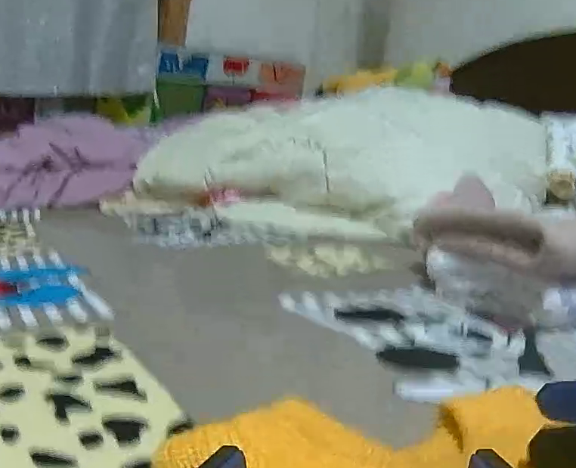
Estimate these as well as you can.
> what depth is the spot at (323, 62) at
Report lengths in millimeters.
It's roughly 1932 millimeters from the lens.
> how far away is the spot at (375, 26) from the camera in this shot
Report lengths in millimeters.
The spot at (375, 26) sits about 1983 millimeters away.
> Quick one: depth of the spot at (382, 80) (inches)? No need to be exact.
It's about 66 inches away.
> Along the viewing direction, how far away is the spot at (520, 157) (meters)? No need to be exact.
About 1.04 meters.
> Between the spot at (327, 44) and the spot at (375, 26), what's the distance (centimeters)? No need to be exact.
It comes to 21 centimeters.
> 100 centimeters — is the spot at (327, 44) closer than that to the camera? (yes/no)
No
